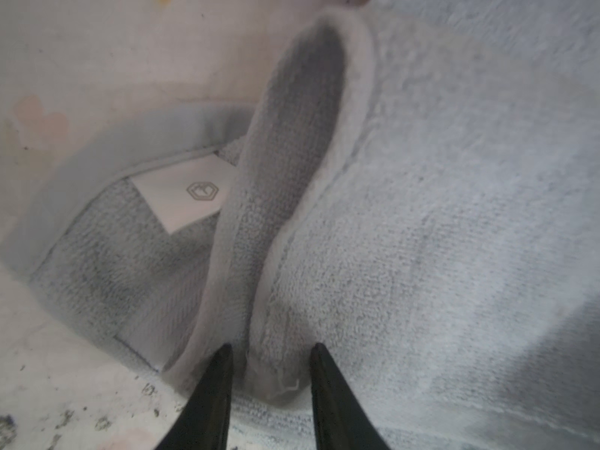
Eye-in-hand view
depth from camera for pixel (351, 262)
Pixel (351, 262) sits about 83 mm away.

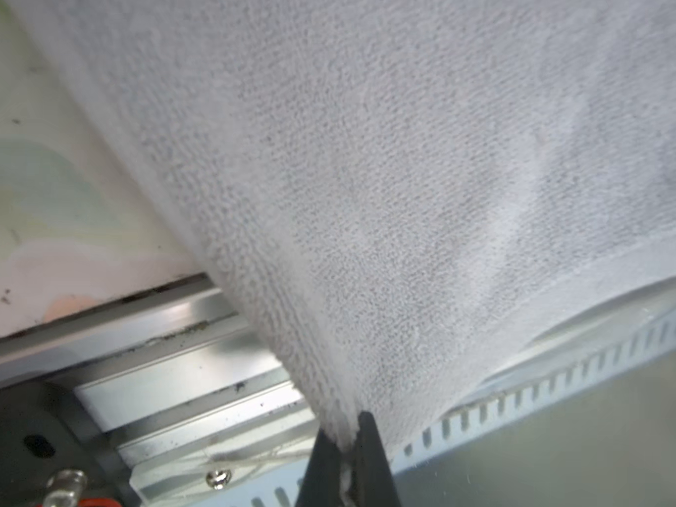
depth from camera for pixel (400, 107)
Pixel (400, 107) sits about 92 mm away.

